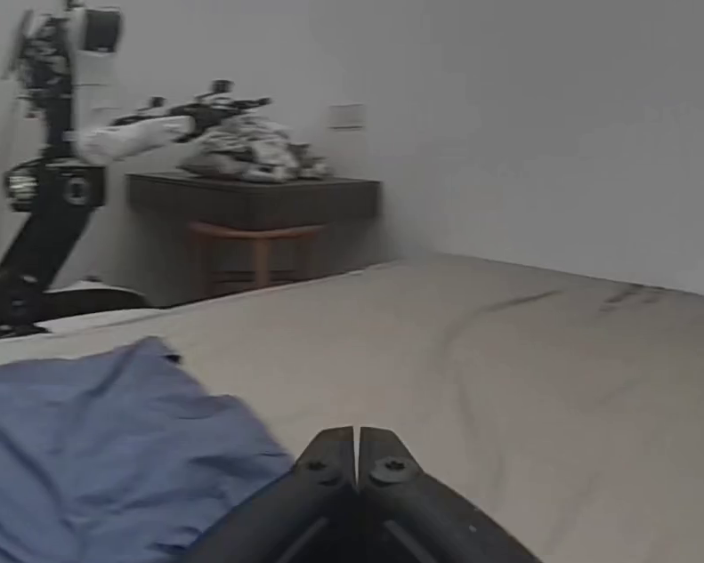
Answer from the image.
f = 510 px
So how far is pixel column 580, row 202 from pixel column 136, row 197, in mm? I get 1741 mm.
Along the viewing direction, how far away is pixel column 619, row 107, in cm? Roughly 123.2 cm from the viewpoint.
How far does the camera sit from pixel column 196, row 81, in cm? That's 219.0 cm.
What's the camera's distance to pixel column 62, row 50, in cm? Maybe 119.1 cm.
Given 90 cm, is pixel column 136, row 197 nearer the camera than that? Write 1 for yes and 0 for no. 0
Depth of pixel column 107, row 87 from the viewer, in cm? Close to 119.1 cm.
